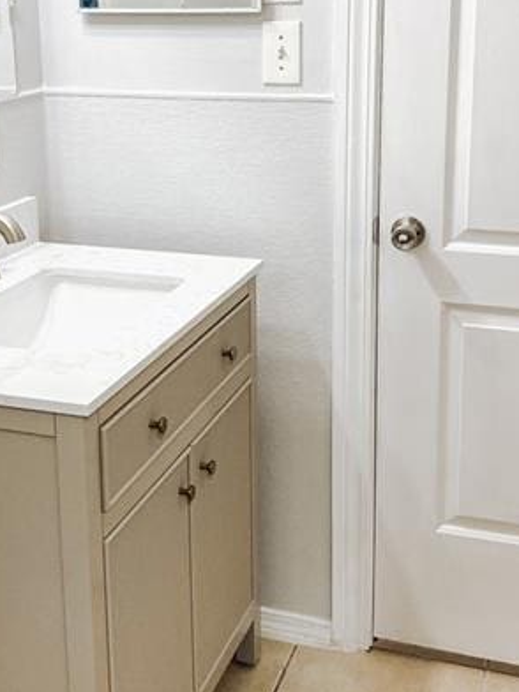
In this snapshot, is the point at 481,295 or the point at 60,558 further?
the point at 481,295

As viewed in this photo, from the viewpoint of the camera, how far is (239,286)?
1.94 m

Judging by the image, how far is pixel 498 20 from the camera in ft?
6.17

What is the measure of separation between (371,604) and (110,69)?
4.20 feet

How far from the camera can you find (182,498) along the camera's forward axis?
1795 mm

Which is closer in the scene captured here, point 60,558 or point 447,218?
point 60,558

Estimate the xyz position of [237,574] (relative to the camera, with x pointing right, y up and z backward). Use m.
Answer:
(-0.04, -0.45, -2.13)

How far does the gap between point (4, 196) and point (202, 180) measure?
408 millimetres

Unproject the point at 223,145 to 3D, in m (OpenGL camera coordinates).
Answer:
(-0.07, 0.41, -2.11)

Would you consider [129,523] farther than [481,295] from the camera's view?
No

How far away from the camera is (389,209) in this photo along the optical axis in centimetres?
206

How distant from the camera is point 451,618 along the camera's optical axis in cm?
230

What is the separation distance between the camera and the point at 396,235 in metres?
2.05

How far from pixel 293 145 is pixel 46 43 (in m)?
0.59

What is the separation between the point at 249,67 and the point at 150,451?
2.74 ft

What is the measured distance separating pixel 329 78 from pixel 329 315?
0.49 meters

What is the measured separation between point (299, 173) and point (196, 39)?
0.34 m

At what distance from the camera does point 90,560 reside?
1488 mm

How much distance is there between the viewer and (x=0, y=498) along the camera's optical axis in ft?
4.93

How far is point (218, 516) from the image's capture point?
1983mm

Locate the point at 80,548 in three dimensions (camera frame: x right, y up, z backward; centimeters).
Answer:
(-25, -28, -148)
